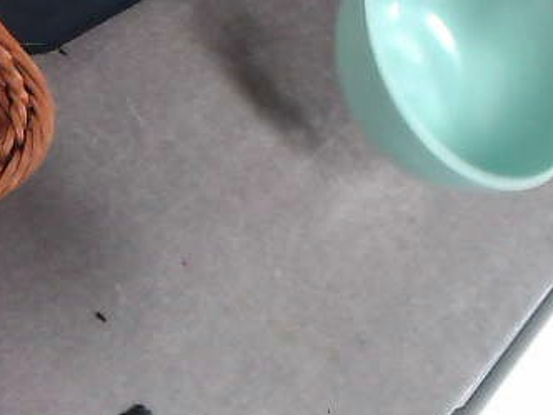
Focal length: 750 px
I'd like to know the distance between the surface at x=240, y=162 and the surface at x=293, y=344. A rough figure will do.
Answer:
93 mm
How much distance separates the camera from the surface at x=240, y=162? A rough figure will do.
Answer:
377 mm
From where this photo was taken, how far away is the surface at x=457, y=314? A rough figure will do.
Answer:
392 mm
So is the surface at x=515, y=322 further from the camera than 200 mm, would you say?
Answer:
yes
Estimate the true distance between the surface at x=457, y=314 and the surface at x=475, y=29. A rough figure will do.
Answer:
147 mm
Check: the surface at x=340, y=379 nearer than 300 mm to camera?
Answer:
no
